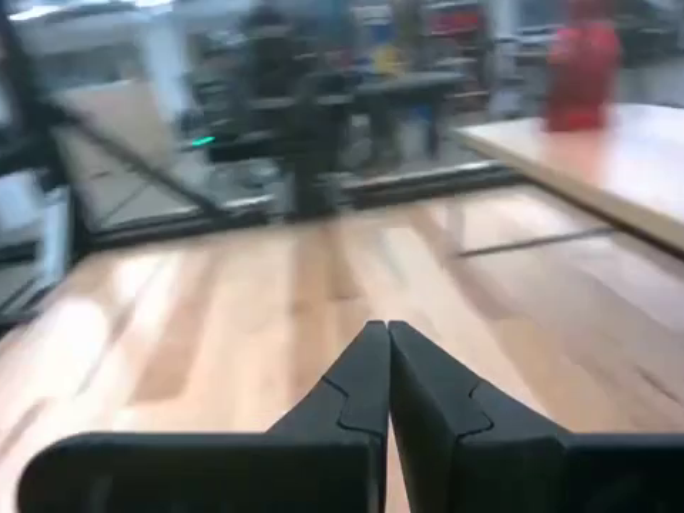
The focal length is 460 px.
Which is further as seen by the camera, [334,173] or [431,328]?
[334,173]

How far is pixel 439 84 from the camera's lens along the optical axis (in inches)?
49.18

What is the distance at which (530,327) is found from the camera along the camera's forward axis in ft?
1.301

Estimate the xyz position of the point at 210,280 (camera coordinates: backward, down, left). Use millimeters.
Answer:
(-573, 29, 164)

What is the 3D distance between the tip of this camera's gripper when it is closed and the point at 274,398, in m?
0.271

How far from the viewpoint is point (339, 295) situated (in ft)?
1.623

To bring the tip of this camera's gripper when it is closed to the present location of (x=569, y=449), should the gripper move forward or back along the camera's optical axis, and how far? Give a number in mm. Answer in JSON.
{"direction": "back", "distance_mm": 74}

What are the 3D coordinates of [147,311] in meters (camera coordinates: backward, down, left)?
(-0.517, 0.062, 0.219)

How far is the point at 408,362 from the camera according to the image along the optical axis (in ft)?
0.270

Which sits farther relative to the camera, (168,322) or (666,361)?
(168,322)

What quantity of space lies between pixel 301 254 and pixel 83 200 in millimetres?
371

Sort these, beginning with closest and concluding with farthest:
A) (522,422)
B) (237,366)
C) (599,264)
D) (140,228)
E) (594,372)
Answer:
1. (522,422)
2. (594,372)
3. (237,366)
4. (599,264)
5. (140,228)

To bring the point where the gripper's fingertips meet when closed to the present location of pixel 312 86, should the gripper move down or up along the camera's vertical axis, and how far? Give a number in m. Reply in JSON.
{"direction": "up", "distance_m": 0.222}

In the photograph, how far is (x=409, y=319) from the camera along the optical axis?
43.3 cm

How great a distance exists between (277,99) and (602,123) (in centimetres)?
34.6

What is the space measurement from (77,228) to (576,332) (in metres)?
0.693

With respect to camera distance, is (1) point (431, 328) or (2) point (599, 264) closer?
(1) point (431, 328)

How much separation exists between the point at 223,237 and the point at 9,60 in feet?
1.195

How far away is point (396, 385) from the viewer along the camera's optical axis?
8.6cm

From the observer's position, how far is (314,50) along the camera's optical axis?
22.48 inches

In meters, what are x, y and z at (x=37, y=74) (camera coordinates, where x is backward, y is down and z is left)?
(-0.628, -0.249, 0.418)

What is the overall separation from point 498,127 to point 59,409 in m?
0.471

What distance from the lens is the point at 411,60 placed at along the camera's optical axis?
5.137 feet

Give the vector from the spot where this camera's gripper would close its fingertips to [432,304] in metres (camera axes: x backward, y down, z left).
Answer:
(-0.343, 0.028, -0.078)

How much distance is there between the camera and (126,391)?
0.388 m

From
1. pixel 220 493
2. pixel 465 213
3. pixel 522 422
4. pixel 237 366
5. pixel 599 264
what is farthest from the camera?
pixel 465 213

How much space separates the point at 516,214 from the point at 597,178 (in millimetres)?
372
